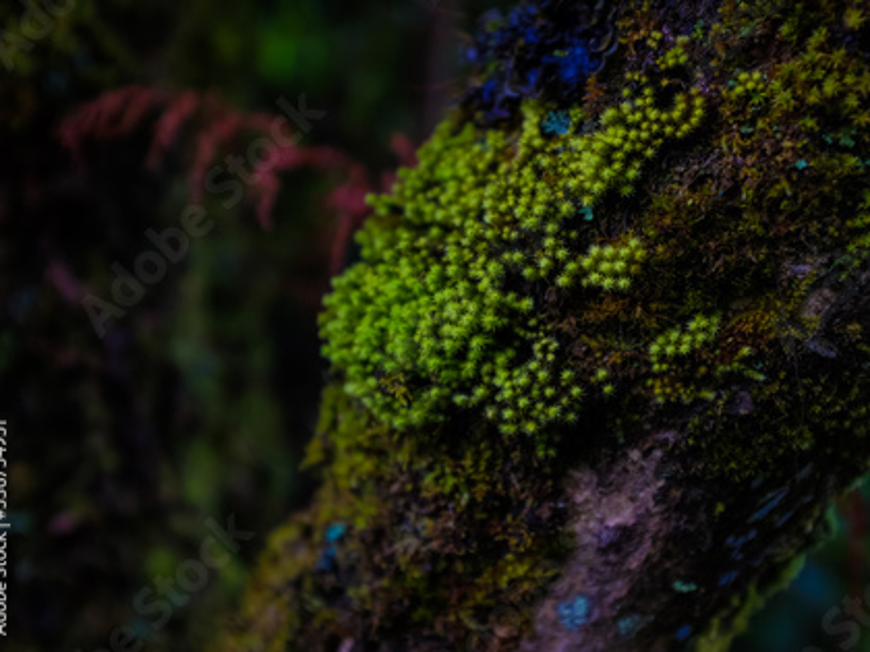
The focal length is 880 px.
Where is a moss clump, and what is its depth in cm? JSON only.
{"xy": [496, 261], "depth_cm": 20.1}
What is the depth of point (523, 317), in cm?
20.1
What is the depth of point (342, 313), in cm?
22.2
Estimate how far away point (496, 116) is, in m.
0.220
